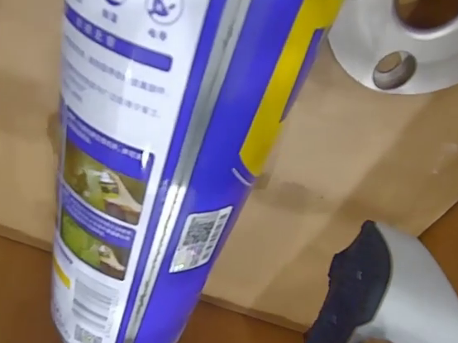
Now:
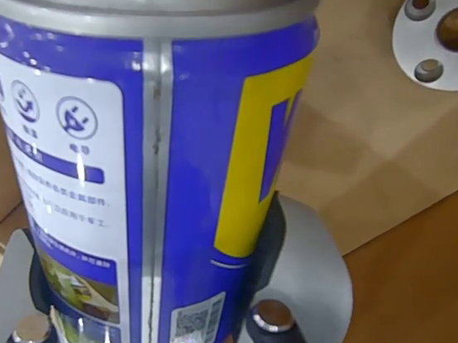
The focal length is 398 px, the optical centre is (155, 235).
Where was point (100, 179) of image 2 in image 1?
moved
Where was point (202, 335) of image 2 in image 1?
moved
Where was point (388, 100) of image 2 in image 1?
[324, 127]
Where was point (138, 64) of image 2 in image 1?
moved
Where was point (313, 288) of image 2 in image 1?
moved
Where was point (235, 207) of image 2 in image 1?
moved
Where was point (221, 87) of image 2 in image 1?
moved
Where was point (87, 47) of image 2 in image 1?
moved
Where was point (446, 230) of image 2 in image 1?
out of view
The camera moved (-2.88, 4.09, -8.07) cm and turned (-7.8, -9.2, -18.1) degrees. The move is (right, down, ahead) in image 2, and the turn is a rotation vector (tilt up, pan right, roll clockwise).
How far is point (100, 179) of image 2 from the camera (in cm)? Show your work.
Same point in image 1: it moved, so can't triangulate
Depth by eye: about 7.3 cm
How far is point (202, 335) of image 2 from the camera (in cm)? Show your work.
Same point in image 1: it moved, so can't triangulate
Depth by eye: about 10.8 cm
